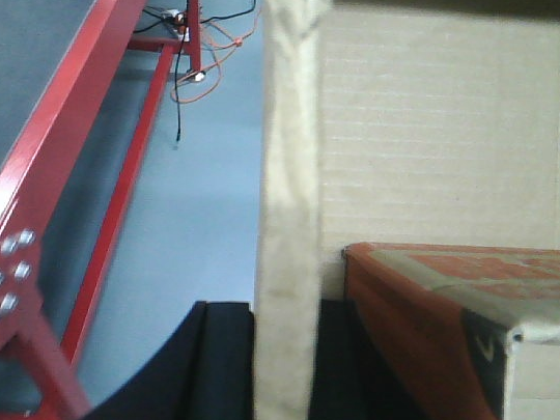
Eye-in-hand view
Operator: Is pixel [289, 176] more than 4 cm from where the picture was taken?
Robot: yes
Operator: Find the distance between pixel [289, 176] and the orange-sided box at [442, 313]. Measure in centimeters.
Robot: 9.8 cm
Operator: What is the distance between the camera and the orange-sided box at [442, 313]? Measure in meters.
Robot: 0.157 m
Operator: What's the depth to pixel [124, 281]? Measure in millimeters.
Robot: 1095 mm
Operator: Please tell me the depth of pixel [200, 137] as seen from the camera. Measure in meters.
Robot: 1.208 m
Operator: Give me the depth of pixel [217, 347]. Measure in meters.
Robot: 0.095 m
